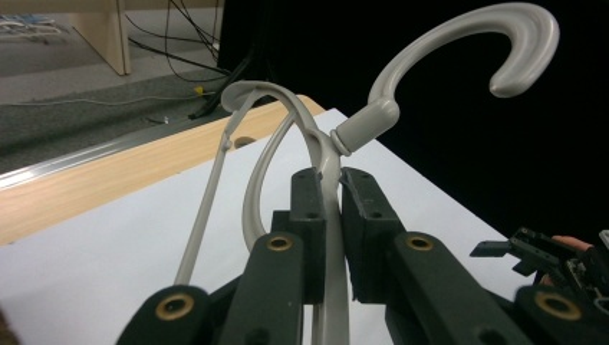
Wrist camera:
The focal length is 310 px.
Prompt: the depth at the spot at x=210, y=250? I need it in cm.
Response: 39.8 cm

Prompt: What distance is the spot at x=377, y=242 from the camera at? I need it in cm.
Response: 7.5 cm

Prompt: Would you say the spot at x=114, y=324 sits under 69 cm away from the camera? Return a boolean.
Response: true

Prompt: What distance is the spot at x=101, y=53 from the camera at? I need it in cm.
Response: 165.9 cm

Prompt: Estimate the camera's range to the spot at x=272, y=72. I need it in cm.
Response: 155.3 cm

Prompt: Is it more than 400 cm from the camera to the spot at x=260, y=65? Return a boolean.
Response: false

